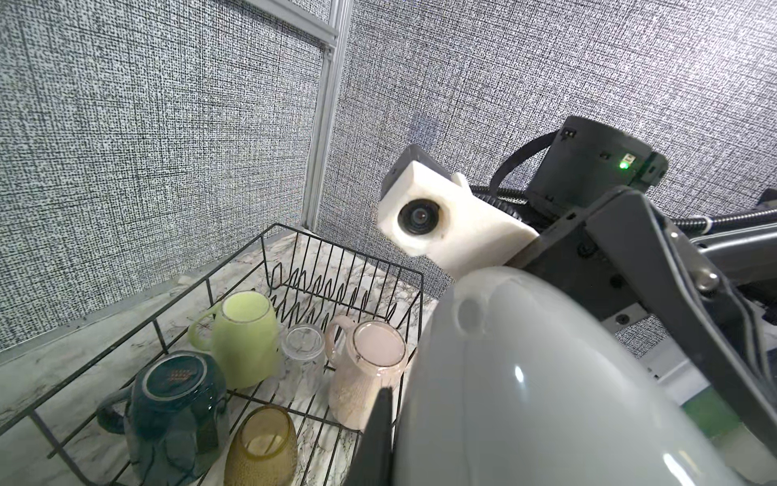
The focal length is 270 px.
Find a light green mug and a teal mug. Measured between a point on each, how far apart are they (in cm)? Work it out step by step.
Light green mug: pixel (241, 345), depth ≈ 33.6 cm
Teal mug: pixel (174, 422), depth ≈ 23.7 cm
Difference in the image plane ≈ 3.1 cm
Depth difference = 33.6 - 23.7 = 9.9 cm
Total distance = √(difference in the image plane² + depth difference²) = √(3.1² + 9.9²) = 10.4 cm
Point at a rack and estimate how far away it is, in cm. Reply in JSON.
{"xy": [319, 280], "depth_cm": 61.2}
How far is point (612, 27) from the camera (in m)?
0.494
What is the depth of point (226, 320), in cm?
32.6
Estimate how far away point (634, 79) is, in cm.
50.5
